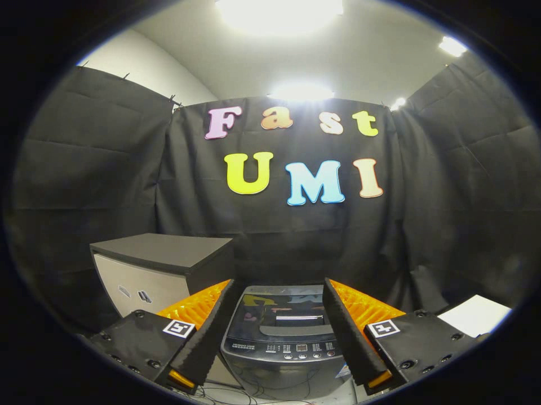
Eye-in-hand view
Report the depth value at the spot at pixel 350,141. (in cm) 112.9 cm
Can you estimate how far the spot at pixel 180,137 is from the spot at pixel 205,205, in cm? 61.2 cm
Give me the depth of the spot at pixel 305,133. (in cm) 115.7 cm
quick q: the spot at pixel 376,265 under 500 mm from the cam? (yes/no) no
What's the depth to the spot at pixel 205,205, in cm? 112.9 cm
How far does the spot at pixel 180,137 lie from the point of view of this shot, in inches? 45.2 in
